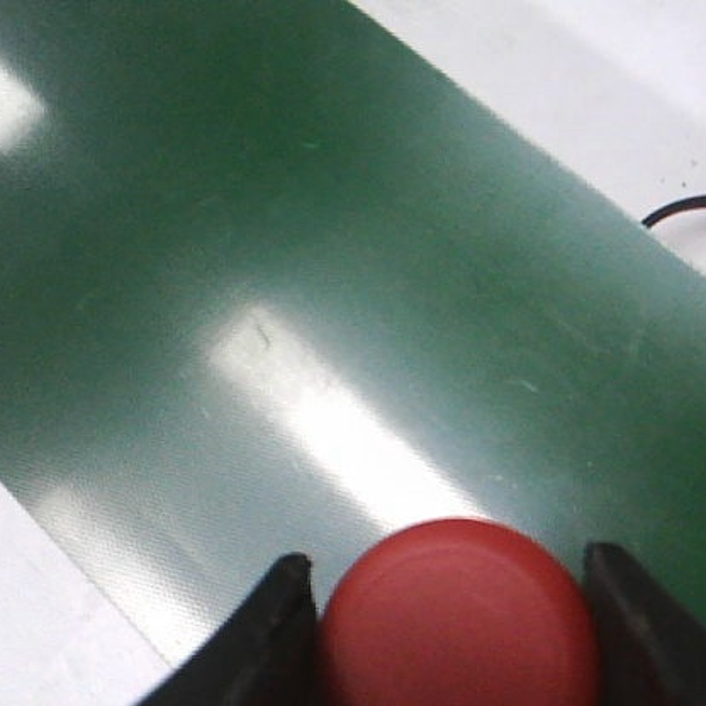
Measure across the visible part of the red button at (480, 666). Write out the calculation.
True size ≈ 3.4 cm
Endpoints: (319, 666), (598, 666)
Size in pixels = 598 − 319 = 279 px
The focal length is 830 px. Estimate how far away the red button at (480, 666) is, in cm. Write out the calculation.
Depth = focal length × true size / size in pixels = 830 × 3.4 / 279 = 10.1 cm
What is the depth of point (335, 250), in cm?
20.7
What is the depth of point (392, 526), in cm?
18.9
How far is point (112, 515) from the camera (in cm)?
19.5
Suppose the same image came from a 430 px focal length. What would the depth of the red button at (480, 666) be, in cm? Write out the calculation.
Depth = focal length × true size / size in pixels = 430 × 3.4 / 279 = 5.2 cm
